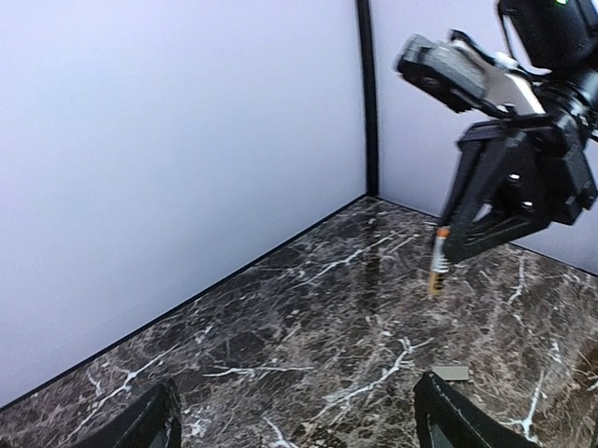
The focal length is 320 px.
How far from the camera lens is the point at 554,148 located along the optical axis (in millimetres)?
138

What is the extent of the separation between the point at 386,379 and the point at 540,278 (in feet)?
1.320

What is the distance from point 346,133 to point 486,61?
70.2 centimetres

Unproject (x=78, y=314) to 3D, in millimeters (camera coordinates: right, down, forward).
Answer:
(-384, 159, 474)

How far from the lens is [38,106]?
34.8 centimetres

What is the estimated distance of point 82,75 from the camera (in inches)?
14.95

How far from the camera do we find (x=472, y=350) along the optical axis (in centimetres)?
41.7

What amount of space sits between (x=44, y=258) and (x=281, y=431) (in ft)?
1.476

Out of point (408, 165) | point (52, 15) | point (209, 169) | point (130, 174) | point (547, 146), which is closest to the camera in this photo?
point (547, 146)

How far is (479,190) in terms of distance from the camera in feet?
0.520

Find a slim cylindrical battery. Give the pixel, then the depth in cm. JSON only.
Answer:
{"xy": [436, 270], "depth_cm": 17.7}

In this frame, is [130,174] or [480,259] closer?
[130,174]

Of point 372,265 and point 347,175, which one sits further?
point 347,175

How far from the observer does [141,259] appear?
21.41 inches

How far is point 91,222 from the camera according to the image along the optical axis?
461 millimetres

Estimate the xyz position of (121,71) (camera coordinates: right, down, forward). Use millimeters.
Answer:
(-270, -245, 419)

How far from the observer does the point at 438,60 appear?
0.143 meters

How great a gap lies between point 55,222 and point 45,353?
25.4cm
